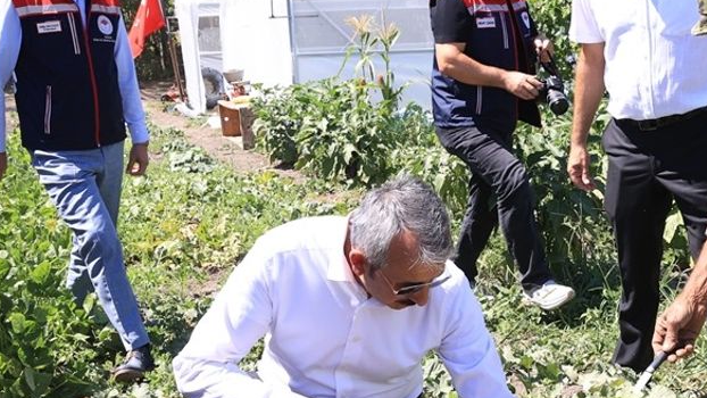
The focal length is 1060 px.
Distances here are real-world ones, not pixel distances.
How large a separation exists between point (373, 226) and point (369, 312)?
296mm

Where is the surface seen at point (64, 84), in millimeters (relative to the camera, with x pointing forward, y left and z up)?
(4888, 1246, 491)

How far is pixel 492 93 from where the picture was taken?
5.18 metres

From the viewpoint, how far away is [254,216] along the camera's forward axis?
8315mm

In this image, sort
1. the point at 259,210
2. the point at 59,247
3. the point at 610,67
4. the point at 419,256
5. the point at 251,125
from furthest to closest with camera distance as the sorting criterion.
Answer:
the point at 251,125 → the point at 259,210 → the point at 59,247 → the point at 610,67 → the point at 419,256

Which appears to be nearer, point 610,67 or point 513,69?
point 610,67

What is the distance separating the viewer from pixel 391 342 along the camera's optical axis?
109 inches

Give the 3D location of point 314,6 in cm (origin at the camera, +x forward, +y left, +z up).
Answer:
(1378, 47, 243)

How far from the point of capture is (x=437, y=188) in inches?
261

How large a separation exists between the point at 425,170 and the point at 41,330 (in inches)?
122

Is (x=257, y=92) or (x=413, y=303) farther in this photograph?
(x=257, y=92)

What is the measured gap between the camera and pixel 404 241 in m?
2.48

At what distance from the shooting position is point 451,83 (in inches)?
206

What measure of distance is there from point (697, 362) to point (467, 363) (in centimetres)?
187

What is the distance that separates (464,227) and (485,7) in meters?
1.12

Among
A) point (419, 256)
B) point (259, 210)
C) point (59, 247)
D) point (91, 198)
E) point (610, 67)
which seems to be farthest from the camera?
point (259, 210)

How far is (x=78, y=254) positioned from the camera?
488 cm

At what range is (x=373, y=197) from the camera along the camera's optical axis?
2596mm

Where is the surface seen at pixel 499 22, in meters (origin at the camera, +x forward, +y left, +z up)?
(5.18, -0.71, 0.86)

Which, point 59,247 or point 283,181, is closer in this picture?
point 59,247

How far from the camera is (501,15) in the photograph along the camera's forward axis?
5188 mm

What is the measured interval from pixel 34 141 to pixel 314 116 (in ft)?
18.1

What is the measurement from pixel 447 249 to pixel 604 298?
116 inches
